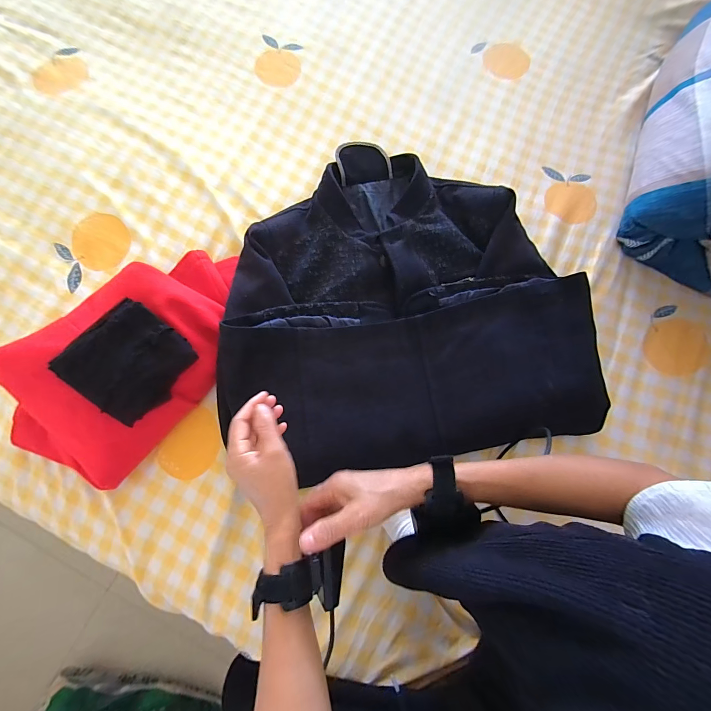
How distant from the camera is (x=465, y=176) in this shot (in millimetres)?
598

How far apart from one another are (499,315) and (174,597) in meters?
0.614

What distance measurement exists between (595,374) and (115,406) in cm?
63.5

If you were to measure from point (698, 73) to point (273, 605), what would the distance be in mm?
950

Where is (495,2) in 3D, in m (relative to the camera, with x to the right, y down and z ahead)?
(0.308, -0.779, 0.722)

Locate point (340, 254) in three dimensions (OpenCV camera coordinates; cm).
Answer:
(-2.4, -16.4, 52.8)

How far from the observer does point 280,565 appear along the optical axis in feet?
0.961

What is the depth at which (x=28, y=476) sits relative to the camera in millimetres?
482

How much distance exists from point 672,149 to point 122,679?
1509 millimetres

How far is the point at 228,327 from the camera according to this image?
43.5 centimetres

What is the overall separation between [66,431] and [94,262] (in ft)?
0.944

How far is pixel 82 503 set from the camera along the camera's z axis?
1.538 feet

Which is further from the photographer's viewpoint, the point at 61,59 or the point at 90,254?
the point at 61,59

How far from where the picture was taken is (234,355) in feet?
1.446

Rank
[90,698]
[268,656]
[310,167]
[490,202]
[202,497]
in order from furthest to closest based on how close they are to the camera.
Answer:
[90,698] > [310,167] > [490,202] > [202,497] > [268,656]

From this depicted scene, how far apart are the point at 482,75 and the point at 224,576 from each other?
1.009m

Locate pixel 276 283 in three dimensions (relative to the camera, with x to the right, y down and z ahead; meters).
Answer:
(-0.116, -0.106, 0.479)

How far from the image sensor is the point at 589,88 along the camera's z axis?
0.667 m

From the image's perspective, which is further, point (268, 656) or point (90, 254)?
point (90, 254)

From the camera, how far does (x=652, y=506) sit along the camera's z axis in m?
0.267

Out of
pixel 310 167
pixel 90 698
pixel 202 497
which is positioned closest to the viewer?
pixel 202 497

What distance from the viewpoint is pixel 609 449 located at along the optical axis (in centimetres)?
49.0
